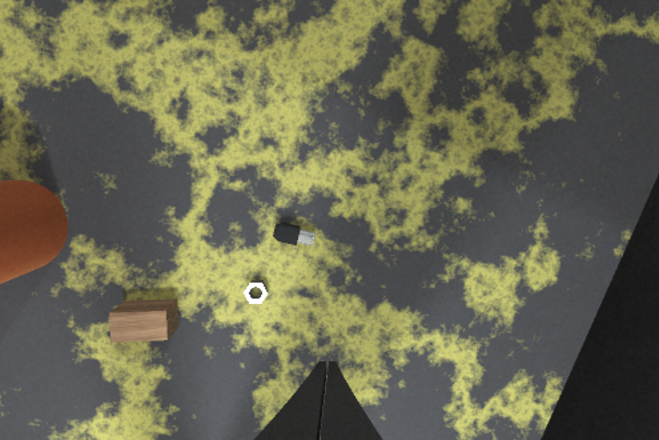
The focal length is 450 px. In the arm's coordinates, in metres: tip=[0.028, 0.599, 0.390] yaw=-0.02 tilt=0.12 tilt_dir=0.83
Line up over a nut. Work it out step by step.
Nut: at (252, 296)
Going straight down, the gripper lands at: (323, 221)
Offset right in the image ~ -0.070 m
Offset up in the image ~ -0.069 m
Image right, in the arm's axes = (cos(yaw), sin(yaw)) = (cos(-0.02), sin(-0.02)) = (1.000, -0.020)
Image up, in the arm's axes = (-sin(yaw), cos(yaw)) = (0.020, 1.000)
Move = offset right * image right + offset up * image up = -0.070 * (1.000, -0.020) + (-0.069) * (0.020, 1.000) = (-0.071, -0.068) m
New position = tip + move = (0.028, 0.599) + (-0.071, -0.068) = (-0.043, 0.531) m
Distance to move = sqrt((-0.071)**2 + (-0.068)**2) = 0.098 m
Lined up already (within 0.02 m)? 0.098 >= 0.02, so no
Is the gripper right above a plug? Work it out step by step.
Plug: at (293, 234)
Going straight down, the gripper lands at: (323, 221)
Offset right in the image ~ -0.029 m
Offset up in the image ~ -0.009 m
Image right, in the arm's axes = (cos(yaw), sin(yaw)) = (cos(-0.02), sin(-0.02)) = (1.000, -0.020)
Image up, in the arm's axes = (-sin(yaw), cos(yaw)) = (0.020, 1.000)
Move = offset right * image right + offset up * image up = -0.029 * (1.000, -0.020) + (-0.009) * (0.020, 1.000) = (-0.029, -0.008) m
New position = tip + move = (0.028, 0.599) + (-0.029, -0.008) = (-0.001, 0.591) m
Distance to move = sqrt((-0.029)**2 + (-0.008)**2) = 0.030 m
Lined up (within 0.02 m)? 0.030 >= 0.02, so no
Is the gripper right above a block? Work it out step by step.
Block: at (144, 320)
Going straight down, the gripper lands at: (323, 221)
Offset right in the image ~ -0.159 m
Offset up in the image ~ -0.079 m
Image right, in the arm's axes = (cos(yaw), sin(yaw)) = (cos(-0.02), sin(-0.02)) = (1.000, -0.020)
Image up, in the arm's axes = (-sin(yaw), cos(yaw)) = (0.020, 1.000)
Move = offset right * image right + offset up * image up = -0.159 * (1.000, -0.020) + (-0.079) * (0.020, 1.000) = (-0.161, -0.076) m
New position = tip + move = (0.028, 0.599) + (-0.161, -0.076) = (-0.133, 0.523) m
Distance to move = sqrt((-0.161)**2 + (-0.076)**2) = 0.178 m
Lined up (within 0.02 m)? 0.178 >= 0.02, so no
